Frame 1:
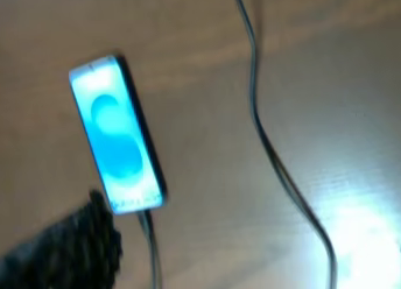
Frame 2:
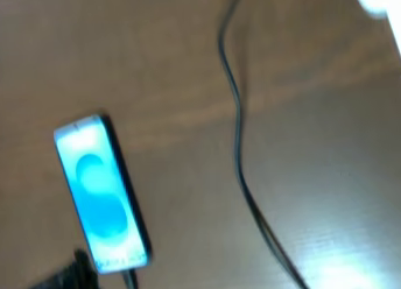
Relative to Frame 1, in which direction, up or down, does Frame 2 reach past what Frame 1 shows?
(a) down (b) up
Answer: b
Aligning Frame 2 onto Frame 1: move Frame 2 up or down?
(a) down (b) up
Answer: b
